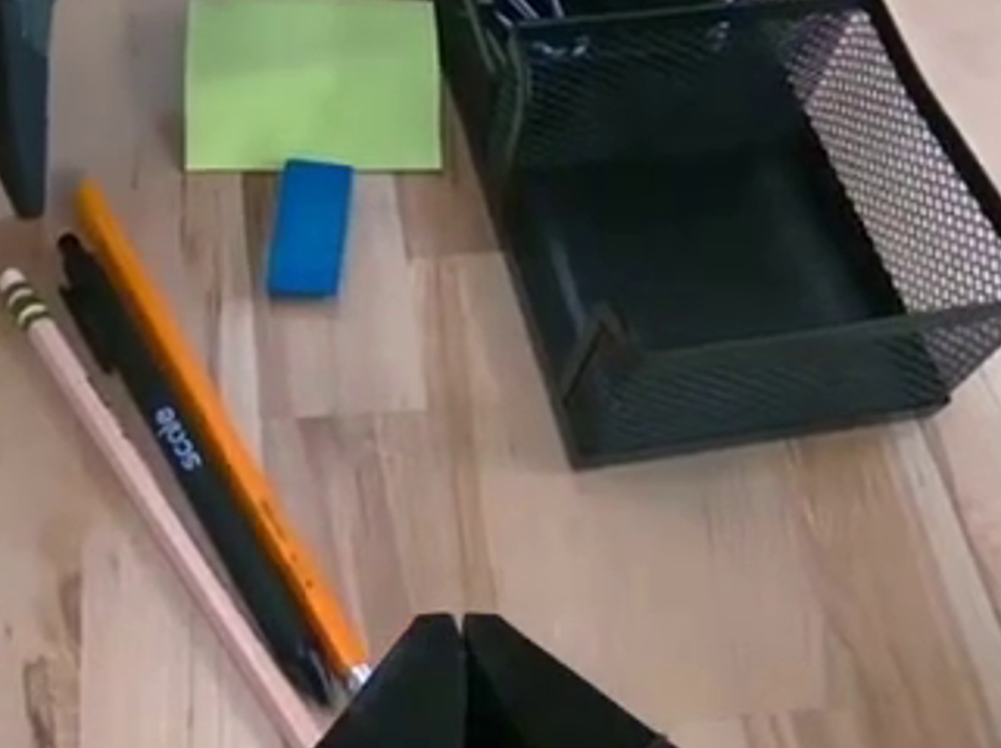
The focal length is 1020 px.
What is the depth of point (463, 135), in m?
0.31
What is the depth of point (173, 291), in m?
0.28
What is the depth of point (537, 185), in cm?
29.4
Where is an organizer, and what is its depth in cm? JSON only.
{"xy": [774, 260], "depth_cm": 29.1}
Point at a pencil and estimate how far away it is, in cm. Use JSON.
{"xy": [282, 705], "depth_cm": 22.6}
